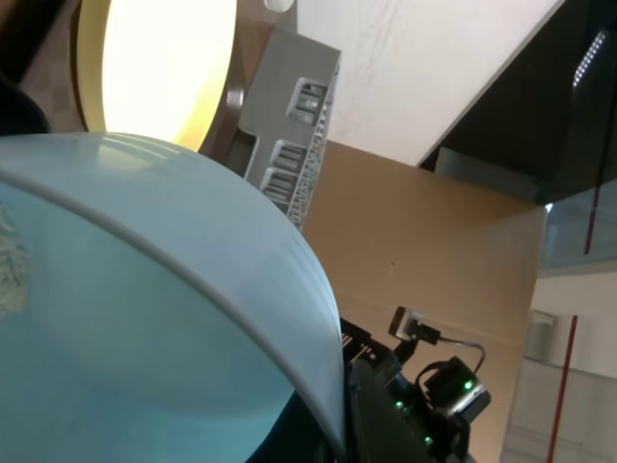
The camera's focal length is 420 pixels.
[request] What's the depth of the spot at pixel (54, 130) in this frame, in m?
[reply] Maybe 0.215 m.
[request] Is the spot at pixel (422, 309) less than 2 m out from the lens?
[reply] yes
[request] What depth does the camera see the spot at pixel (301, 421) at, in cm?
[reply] Around 6.4 cm.
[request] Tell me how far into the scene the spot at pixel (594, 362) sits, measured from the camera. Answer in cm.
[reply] 246.1 cm from the camera.
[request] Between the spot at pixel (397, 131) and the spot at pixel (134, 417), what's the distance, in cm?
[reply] About 98.3 cm, straight-line.
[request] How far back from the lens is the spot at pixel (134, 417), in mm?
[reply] About 136 mm from the camera.
